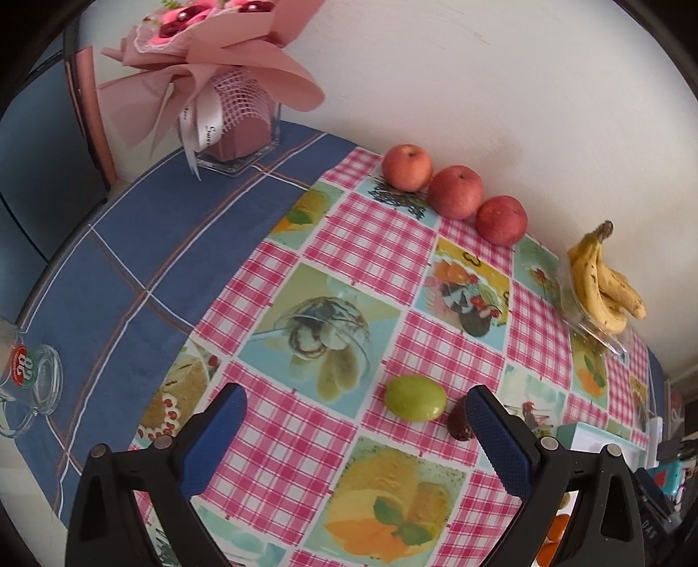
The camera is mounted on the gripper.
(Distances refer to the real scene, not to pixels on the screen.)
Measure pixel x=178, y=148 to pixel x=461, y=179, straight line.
roughly 18.6 inches

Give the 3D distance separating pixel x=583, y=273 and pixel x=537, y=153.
roughly 7.5 inches

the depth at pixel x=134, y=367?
roughly 7.5 inches

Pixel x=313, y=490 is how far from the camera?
roughly 7.1 inches

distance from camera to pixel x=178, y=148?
roughly 13.4 inches

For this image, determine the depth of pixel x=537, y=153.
roughly 11.1 inches

